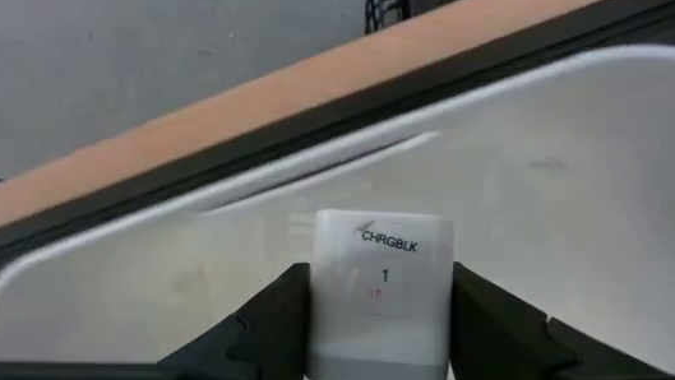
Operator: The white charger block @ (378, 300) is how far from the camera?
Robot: 0.083m
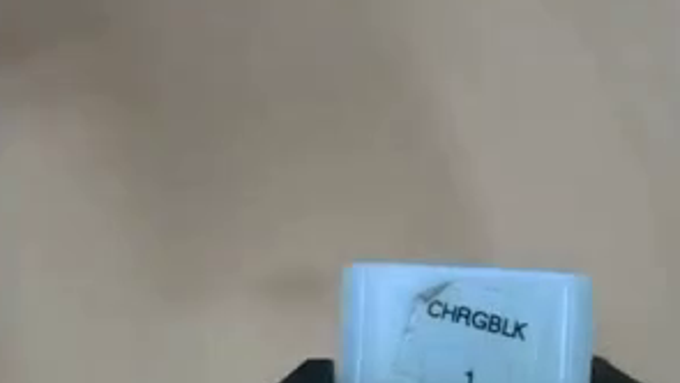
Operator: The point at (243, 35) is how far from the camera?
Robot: 0.234m
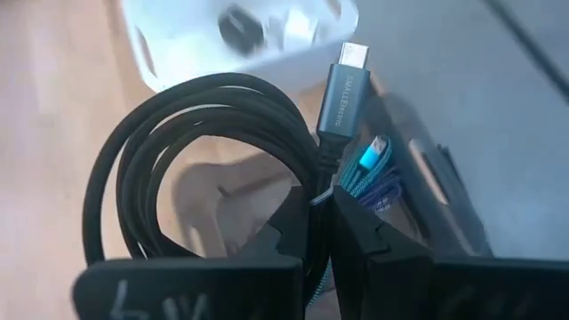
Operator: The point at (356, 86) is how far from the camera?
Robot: 0.087m
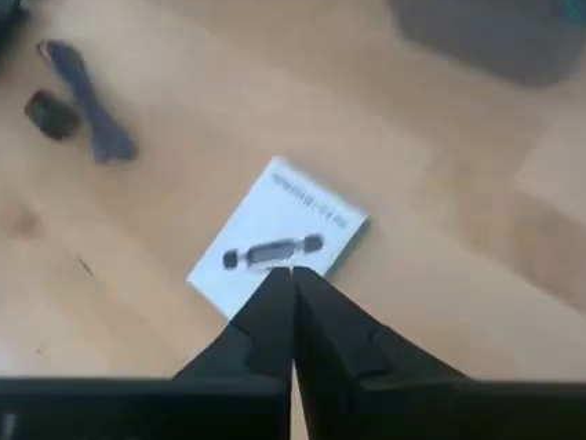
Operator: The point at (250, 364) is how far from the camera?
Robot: 0.062m
